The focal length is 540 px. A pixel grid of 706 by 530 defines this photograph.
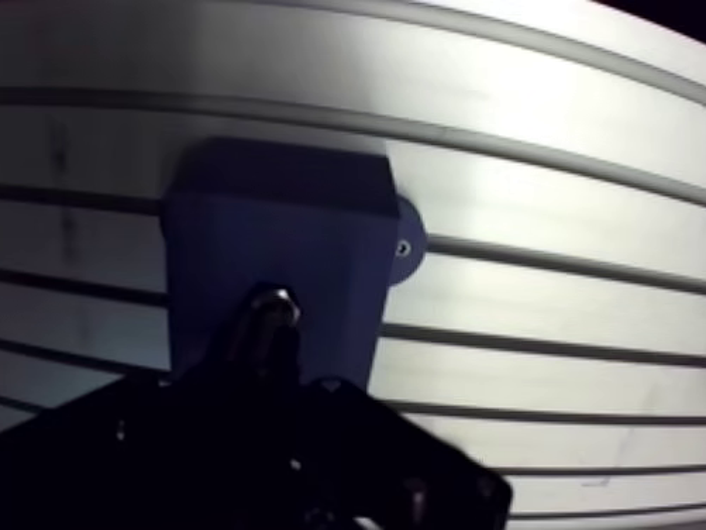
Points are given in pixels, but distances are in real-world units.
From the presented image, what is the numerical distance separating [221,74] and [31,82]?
0.09 m

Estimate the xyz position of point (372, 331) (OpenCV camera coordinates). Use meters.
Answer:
(0.007, 0.023, 0.184)

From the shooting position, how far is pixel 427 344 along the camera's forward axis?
272 mm

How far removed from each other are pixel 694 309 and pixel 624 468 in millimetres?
135

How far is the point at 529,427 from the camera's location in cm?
30.2

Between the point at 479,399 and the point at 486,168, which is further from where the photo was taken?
the point at 479,399

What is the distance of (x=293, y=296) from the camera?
176mm

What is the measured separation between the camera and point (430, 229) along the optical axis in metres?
0.24

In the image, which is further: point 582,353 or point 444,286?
point 582,353

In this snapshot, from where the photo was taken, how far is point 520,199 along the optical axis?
0.23 m

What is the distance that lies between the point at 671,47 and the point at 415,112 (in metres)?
0.12

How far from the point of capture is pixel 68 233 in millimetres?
242

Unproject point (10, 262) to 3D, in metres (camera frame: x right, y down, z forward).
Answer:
(-0.184, -0.002, 0.249)

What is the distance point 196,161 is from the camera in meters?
0.18

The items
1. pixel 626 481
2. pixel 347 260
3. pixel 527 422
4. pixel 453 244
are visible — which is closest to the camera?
pixel 347 260

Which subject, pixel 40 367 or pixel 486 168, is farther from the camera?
pixel 40 367

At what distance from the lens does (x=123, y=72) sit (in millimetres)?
207

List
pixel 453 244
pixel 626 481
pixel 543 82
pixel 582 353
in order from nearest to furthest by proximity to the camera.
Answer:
pixel 543 82 < pixel 453 244 < pixel 582 353 < pixel 626 481

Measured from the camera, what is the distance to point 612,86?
21.0 cm

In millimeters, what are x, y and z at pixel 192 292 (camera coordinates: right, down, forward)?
(-54, 9, 177)

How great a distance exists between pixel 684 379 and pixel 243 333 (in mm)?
279

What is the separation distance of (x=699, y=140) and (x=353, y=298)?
18.8cm

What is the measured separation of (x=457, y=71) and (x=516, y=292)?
111 millimetres
